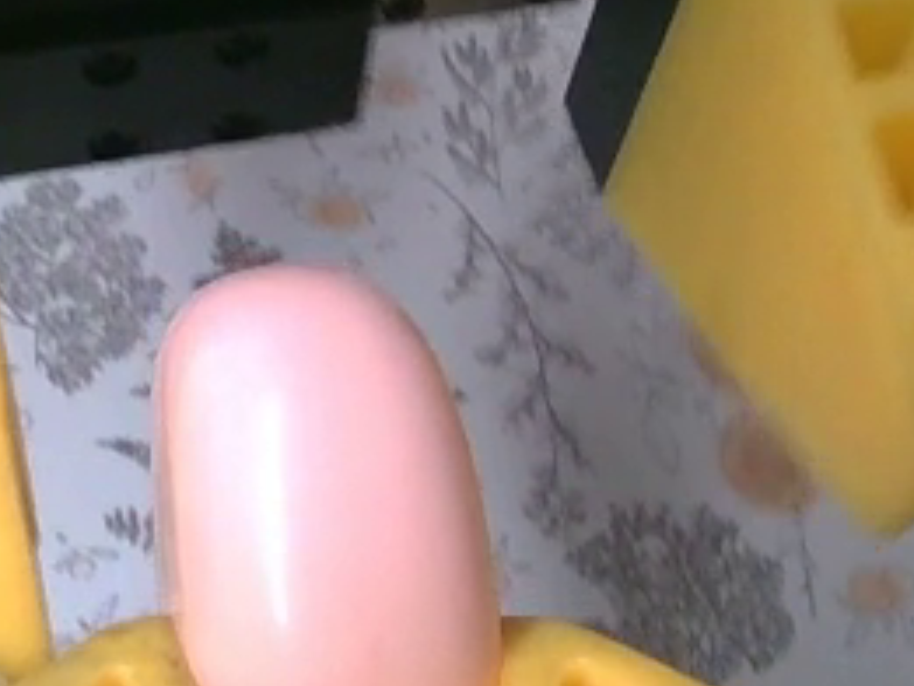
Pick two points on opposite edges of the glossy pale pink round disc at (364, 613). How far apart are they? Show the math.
Actual size ≈ 1.9 cm
Edge pixels: (182, 642), (497, 593)
Apparent size = √((497 − 182)² + (642 − 593)²) = 319 px
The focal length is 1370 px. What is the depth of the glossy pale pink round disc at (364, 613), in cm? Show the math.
Distance = focal length × actual size / apparent size = 1370 × 1.9 / 319 = 8.2 cm
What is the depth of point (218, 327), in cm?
9.5
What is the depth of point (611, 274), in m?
0.423
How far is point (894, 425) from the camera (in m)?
0.116
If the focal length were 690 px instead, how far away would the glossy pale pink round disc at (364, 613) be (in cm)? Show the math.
Distance = focal length × actual size / apparent size = 690 × 1.9 / 319 = 4.1 cm
